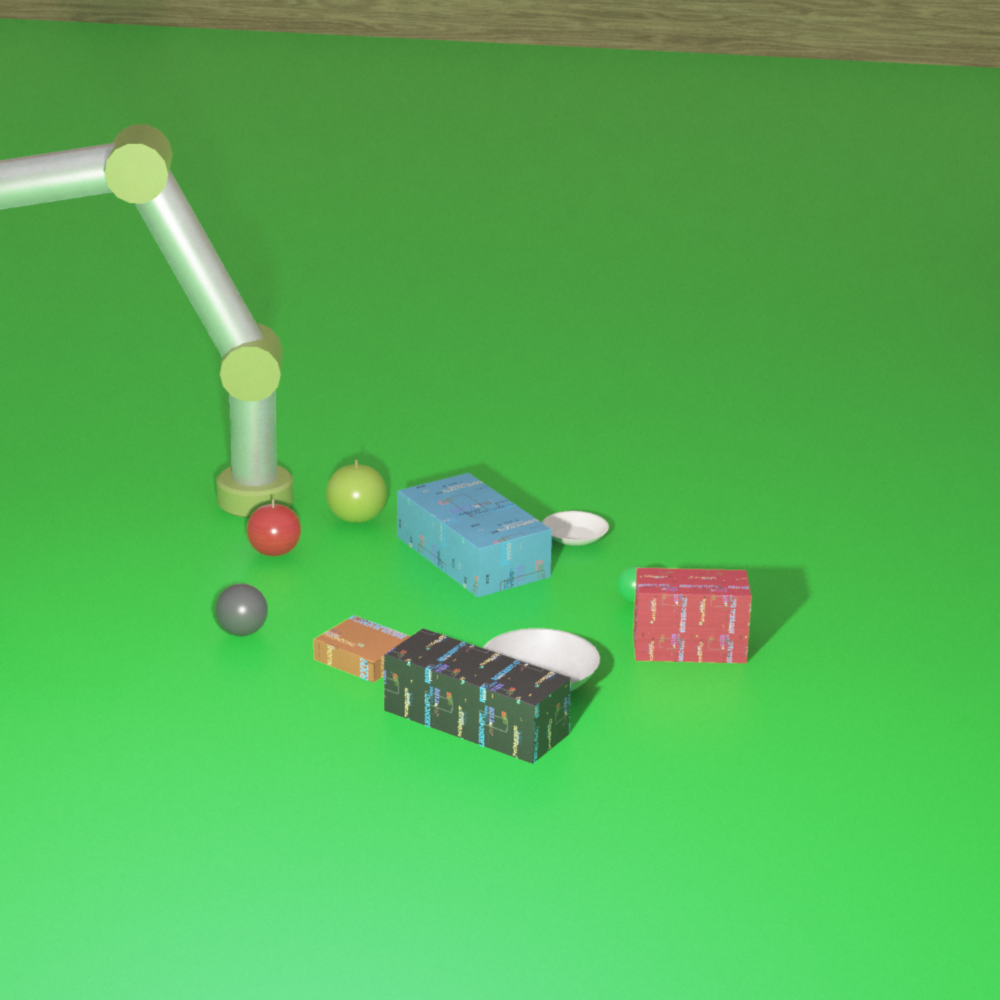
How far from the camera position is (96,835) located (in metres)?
2.180

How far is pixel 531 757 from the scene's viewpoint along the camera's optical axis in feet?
7.558

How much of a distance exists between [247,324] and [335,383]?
1.527 feet

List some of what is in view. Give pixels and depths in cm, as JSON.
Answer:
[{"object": "bowl", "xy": [576, 527], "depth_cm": 277.8}]

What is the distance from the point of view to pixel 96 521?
2776 mm

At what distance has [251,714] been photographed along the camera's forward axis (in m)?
2.383

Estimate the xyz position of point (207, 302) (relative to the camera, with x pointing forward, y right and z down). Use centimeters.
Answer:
(268.9, -33.4, -22.6)

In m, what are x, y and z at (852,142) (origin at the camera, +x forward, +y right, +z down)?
(4.238, 0.635, -0.644)

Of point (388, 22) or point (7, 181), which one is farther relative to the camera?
point (388, 22)

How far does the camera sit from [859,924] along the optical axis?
6.815ft

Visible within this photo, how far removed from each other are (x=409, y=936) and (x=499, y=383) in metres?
1.259

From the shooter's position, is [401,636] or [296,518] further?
[296,518]

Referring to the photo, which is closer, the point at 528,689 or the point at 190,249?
the point at 528,689

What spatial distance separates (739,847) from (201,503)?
3.029 ft

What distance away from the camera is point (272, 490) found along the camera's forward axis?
2.784 m

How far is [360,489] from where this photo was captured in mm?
2748

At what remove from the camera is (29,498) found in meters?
2.829

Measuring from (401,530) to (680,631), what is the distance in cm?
41.4
